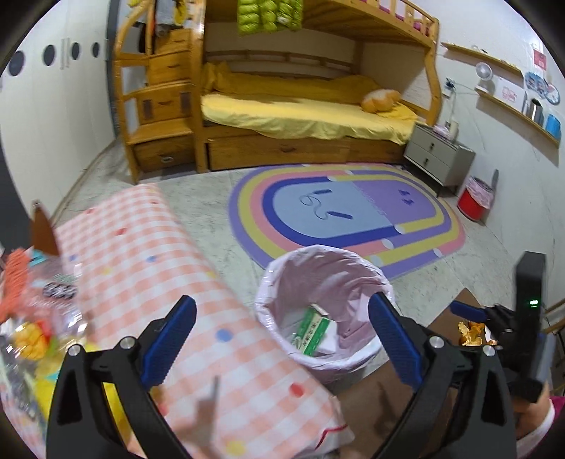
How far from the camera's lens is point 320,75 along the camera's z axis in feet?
6.883

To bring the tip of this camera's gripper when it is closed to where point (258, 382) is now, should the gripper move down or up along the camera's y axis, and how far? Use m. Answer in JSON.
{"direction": "down", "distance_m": 0.086}

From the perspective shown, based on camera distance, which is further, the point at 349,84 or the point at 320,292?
the point at 349,84

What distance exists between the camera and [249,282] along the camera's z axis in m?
0.715

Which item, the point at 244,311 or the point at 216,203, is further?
the point at 216,203

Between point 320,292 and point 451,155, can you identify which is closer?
point 320,292

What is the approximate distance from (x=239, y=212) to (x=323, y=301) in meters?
0.593

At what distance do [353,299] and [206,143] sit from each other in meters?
1.095

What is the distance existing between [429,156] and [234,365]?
1.733 meters

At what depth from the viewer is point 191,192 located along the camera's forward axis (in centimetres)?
105.6

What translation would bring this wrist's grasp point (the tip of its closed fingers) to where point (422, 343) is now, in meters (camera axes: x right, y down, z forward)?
(0.055, 0.006, -0.066)

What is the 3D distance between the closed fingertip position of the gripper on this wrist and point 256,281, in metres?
0.605

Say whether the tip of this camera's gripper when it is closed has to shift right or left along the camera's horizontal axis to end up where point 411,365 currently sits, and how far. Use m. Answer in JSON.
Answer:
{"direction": "right", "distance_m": 0.048}

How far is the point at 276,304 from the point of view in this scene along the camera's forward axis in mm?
395

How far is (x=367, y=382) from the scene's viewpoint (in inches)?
9.97

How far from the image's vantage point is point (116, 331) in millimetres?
158

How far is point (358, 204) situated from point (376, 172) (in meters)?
0.511

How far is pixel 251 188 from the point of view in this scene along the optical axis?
1.112 m

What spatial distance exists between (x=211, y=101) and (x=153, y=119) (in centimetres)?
46.0

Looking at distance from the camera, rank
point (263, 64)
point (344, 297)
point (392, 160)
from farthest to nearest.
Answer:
1. point (263, 64)
2. point (392, 160)
3. point (344, 297)

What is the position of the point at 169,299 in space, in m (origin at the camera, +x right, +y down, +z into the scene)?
(-0.115, 0.062, 0.196)

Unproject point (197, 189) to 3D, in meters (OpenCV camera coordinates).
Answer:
(-0.451, -0.266, 1.083)

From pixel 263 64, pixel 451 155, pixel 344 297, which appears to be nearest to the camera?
pixel 344 297

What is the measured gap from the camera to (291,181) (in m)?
1.193

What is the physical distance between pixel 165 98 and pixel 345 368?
1.626m

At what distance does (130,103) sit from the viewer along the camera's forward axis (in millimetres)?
1653

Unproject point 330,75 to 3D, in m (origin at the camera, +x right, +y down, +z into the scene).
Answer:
(0.609, -2.048, 2.121)
